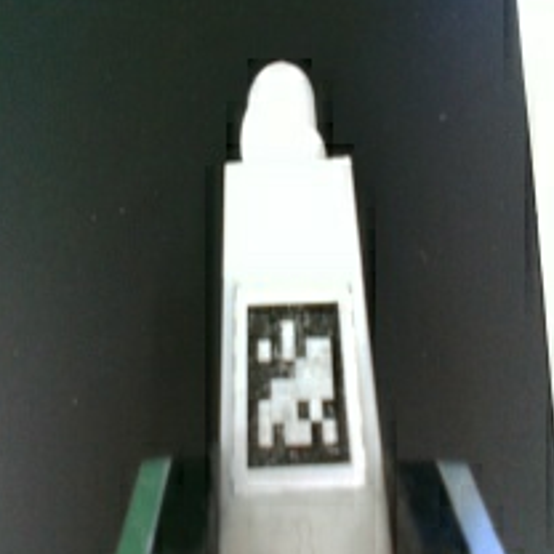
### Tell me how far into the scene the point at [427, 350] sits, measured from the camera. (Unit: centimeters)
11.9

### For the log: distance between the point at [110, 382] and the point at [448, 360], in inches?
3.7

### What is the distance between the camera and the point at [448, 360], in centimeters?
11.8

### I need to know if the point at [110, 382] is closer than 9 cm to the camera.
Nope

